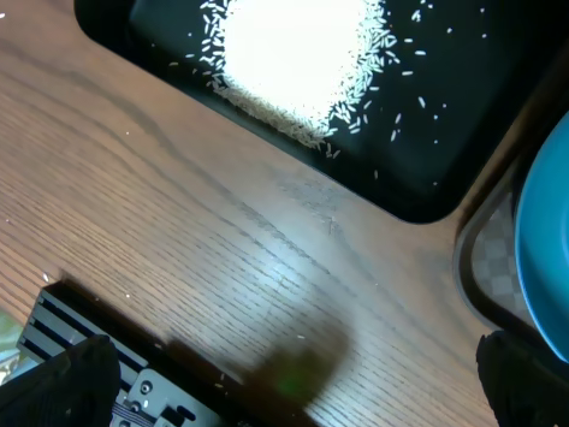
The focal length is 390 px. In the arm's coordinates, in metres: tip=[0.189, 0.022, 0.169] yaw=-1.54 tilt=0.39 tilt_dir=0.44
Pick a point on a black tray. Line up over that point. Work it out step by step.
Black tray: pixel (485, 72)
Spot straight below the gripper: (336, 241)
Gap right in the image ≈ 0.090 m
Gap up in the image ≈ 0.109 m
Image right, in the arm's axes = (cos(yaw), sin(yaw)) = (cos(-1.54), sin(-1.54)) = (0.031, -1.000)
Image up, in the arm's axes = (-sin(yaw), cos(yaw)) = (1.000, 0.031)
Move = gap right × image right + gap up × image up = 0.090 × (0.031, -1.000) + 0.109 × (1.000, 0.031) = (0.112, -0.087) m
Target = tip + move = (0.189, 0.022) + (0.112, -0.087) = (0.301, -0.065) m
Distance to move = √(0.112² + (-0.087)²) = 0.142 m
Lined up to begin with (within 0.02 m)? 0.142 ≥ 0.02, so no
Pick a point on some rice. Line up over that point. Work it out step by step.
Rice: pixel (292, 55)
Spot straight below the gripper: (336, 241)
Gap right in the image ≈ -0.030 m
Gap up in the image ≈ 0.125 m
Image right, in the arm's axes = (cos(yaw), sin(yaw)) = (cos(-1.54), sin(-1.54)) = (0.031, -1.000)
Image up, in the arm's axes = (-sin(yaw), cos(yaw)) = (1.000, 0.031)
Move = gap right × image right + gap up × image up = -0.030 × (0.031, -1.000) + 0.125 × (1.000, 0.031) = (0.124, 0.034) m
Target = tip + move = (0.189, 0.022) + (0.124, 0.034) = (0.313, 0.056) m
Distance to move = √(0.124² + 0.034²) = 0.129 m
Lined up to begin with (within 0.02 m)? 0.129 ≥ 0.02, so no
